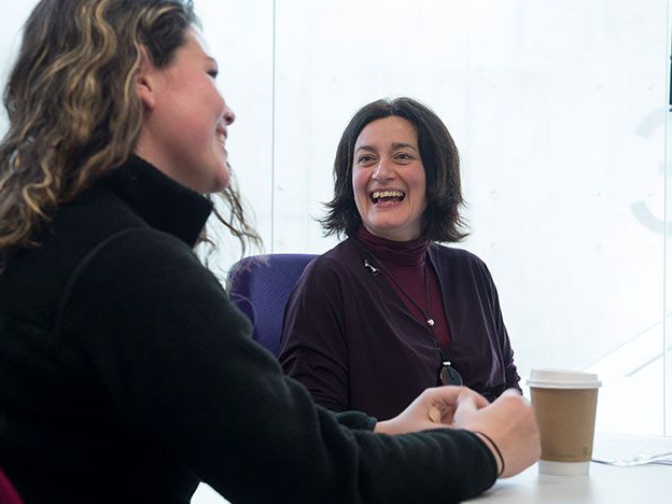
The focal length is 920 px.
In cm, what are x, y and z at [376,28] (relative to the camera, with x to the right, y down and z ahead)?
(15, -85, 353)

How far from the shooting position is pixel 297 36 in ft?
11.2

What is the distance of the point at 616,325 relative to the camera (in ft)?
12.8

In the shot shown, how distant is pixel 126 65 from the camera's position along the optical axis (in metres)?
1.04

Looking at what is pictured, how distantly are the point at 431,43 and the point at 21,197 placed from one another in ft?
9.36

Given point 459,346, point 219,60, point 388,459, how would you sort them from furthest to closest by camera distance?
1. point 219,60
2. point 459,346
3. point 388,459

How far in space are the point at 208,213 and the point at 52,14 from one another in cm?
30

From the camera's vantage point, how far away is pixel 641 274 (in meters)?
3.90

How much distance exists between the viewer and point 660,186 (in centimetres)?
390

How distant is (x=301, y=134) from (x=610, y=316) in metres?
1.52

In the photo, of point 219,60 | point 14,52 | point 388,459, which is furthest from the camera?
point 219,60

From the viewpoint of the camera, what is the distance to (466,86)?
145 inches

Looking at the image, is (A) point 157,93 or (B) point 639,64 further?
(B) point 639,64

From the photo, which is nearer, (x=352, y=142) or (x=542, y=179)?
(x=352, y=142)

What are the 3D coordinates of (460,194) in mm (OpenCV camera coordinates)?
(328, -152, 2446)

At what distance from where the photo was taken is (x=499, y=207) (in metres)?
3.75

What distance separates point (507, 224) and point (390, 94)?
719 millimetres

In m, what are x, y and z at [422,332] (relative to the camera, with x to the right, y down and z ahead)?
(0.20, 0.18, 2.11)

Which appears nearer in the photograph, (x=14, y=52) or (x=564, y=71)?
(x=14, y=52)

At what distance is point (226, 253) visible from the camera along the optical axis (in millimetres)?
3431

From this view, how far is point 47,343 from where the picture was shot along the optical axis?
88 centimetres

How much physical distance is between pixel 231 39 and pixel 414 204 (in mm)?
1335

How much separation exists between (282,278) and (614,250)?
2.11m
